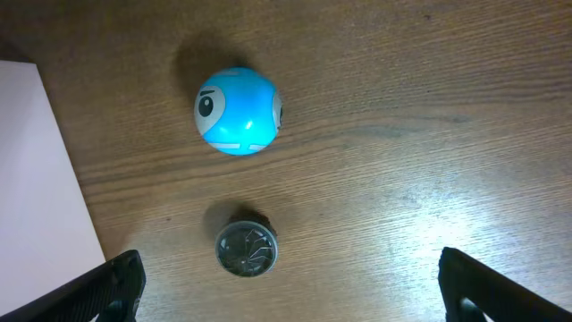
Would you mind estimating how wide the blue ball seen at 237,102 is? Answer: About 2.2 inches.
